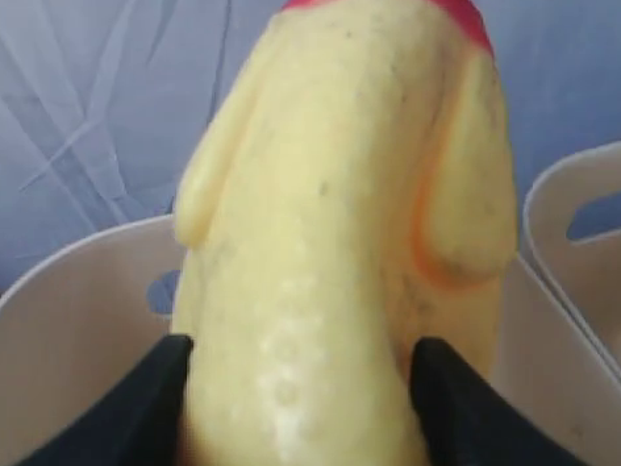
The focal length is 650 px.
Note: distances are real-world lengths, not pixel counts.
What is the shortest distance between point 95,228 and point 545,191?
34.6 cm

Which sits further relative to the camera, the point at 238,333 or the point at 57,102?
the point at 57,102

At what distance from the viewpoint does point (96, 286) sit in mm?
236

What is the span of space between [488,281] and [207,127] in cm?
32.1

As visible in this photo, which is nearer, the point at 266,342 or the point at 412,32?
the point at 266,342

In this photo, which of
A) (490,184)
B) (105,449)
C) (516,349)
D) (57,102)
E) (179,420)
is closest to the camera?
(105,449)

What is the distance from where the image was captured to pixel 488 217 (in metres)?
0.137

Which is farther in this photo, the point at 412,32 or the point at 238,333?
the point at 412,32

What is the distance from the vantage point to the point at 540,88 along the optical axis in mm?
466

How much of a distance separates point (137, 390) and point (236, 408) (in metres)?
0.016

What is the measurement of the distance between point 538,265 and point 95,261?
0.153 m

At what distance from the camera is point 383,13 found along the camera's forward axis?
12.0 cm

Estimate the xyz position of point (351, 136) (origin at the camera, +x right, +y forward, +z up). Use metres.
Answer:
(0.007, 0.106, 0.016)

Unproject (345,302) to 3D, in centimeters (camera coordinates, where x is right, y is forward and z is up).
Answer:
(0.5, 9.5, -1.0)

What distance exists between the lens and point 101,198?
0.464m

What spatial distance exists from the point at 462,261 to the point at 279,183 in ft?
0.151

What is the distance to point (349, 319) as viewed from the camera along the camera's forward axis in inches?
3.70

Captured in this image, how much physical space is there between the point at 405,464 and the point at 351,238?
0.107ft

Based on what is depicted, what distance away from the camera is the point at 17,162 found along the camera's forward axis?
432mm

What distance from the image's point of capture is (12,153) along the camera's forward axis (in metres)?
0.426

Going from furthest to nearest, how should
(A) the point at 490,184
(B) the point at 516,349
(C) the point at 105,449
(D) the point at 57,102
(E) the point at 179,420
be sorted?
(D) the point at 57,102
(B) the point at 516,349
(A) the point at 490,184
(E) the point at 179,420
(C) the point at 105,449

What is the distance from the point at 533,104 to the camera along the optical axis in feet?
1.558

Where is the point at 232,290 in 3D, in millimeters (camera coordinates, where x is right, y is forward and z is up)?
(-12, 98, -9)
